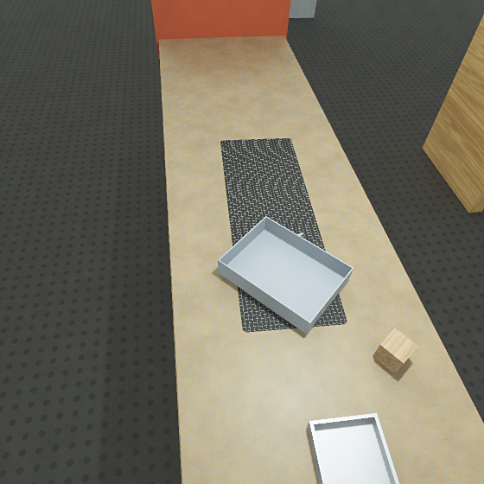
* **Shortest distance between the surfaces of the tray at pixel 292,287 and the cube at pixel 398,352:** 12.2 centimeters
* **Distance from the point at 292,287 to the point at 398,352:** 24.2 centimeters
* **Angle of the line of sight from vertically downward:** 40°
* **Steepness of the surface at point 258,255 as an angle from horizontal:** 0°
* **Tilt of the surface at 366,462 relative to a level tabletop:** 0°
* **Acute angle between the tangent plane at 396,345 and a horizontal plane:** 0°
